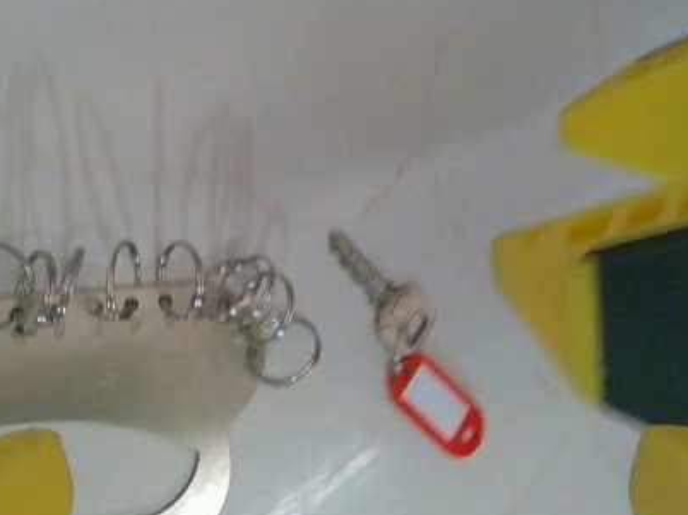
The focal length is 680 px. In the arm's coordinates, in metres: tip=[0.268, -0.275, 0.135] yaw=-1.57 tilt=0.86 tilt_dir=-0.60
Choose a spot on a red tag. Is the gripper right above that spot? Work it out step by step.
Red tag: pixel (428, 396)
Where the gripper would land: (124, 414)
Error right in the image ≈ 0.108 m
Error up in the image ≈ 0.002 m
Image right, in the arm's axes = (cos(yaw), sin(yaw)) = (cos(-1.57), sin(-1.57)) = (0.001, -1.000)
Image up, in the arm's axes = (-sin(yaw), cos(yaw)) = (1.000, 0.001)
Move = error right × image right + error up × image up = 0.108 × (0.001, -1.000) + 0.002 × (1.000, 0.001) = (0.002, -0.108) m
New position = tip + move = (0.268, -0.275) + (0.002, -0.108) = (0.270, -0.383) m
Length of the move = √(0.002² + (-0.108)²) = 0.108 m
Lined up (within 0.02 m)? 0.108 ≥ 0.02, so no
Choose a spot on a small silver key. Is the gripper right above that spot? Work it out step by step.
Small silver key: pixel (404, 313)
Where the gripper would land: (124, 414)
Error right in the image ≈ 0.098 m
Error up in the image ≈ 0.032 m
Image right, in the arm's axes = (cos(yaw), sin(yaw)) = (cos(-1.57), sin(-1.57)) = (0.001, -1.000)
Image up, in the arm's axes = (-sin(yaw), cos(yaw)) = (1.000, 0.001)
Move = error right × image right + error up × image up = 0.098 × (0.001, -1.000) + 0.032 × (1.000, 0.001) = (0.032, -0.098) m
New position = tip + move = (0.268, -0.275) + (0.032, -0.098) = (0.300, -0.373) m
Length of the move = √(0.032² + (-0.098)²) = 0.103 m
Lined up (within 0.02 m)? 0.103 ≥ 0.02, so no
